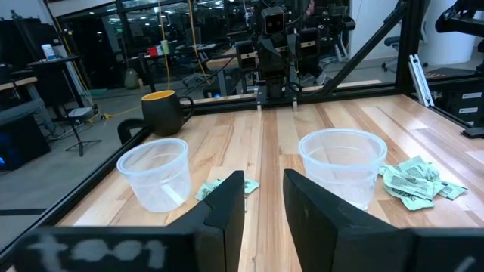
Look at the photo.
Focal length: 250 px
**The gripper needs to line up with the cup; what side-to-side move does that take? Give it in millimetres.**
right 97

**Along the gripper's pointing direction, would the cup lie beyond a 70 mm advance? (Y/N)**
Y.

